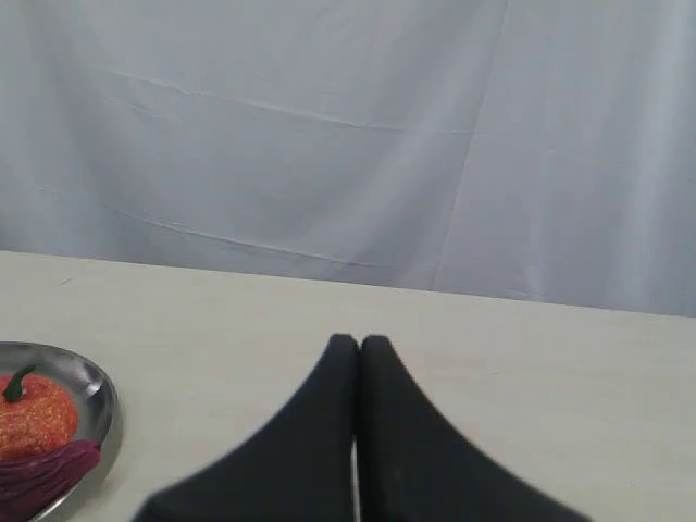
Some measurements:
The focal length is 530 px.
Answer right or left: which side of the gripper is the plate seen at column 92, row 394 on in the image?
left

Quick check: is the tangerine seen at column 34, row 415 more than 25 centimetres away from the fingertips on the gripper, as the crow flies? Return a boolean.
true

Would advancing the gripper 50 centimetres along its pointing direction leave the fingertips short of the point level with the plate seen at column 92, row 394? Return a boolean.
false

